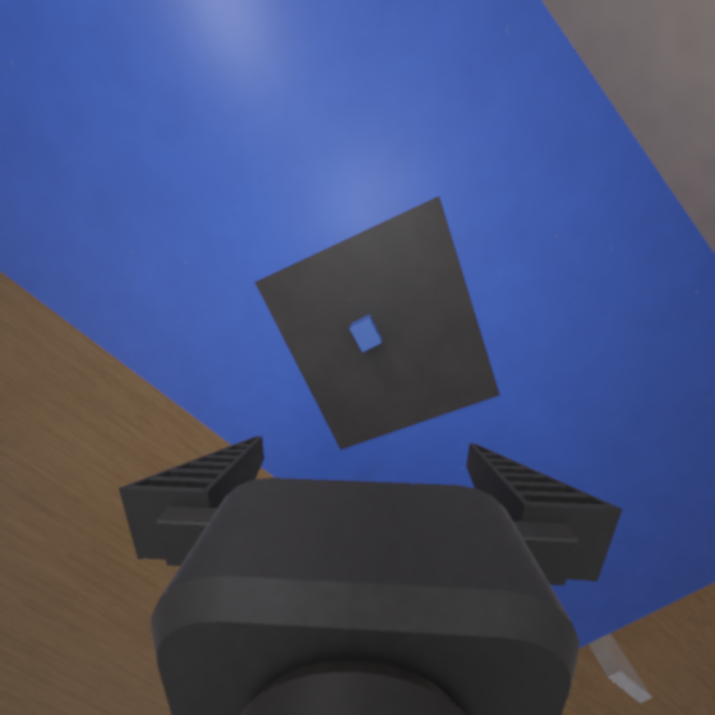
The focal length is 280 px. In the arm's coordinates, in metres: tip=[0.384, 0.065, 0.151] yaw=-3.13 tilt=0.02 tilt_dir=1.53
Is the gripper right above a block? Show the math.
Block: at (365, 333)
Where the gripper would land: (367, 334)
Error right in the image ~ -0.002 m
Error up in the image ~ 0.001 m
Image right, in the arm's axes = (cos(yaw), sin(yaw)) = (cos(-3.13), sin(-3.13)) = (-1.000, -0.012)
Image up, in the arm's axes = (-sin(yaw), cos(yaw)) = (0.012, -1.000)
Move = error right * image right + error up * image up = -0.002 * (-1.000, -0.012) + 0.001 * (0.012, -1.000) = (0.002, -0.001) m
Target = tip + move = (0.384, 0.065) + (0.002, -0.001) = (0.386, 0.064) m
Length of the move = sqrt(0.002**2 + (-0.001)**2) = 0.002 m
Lined up (within 0.02 m)? 0.002 < 0.02, so yes
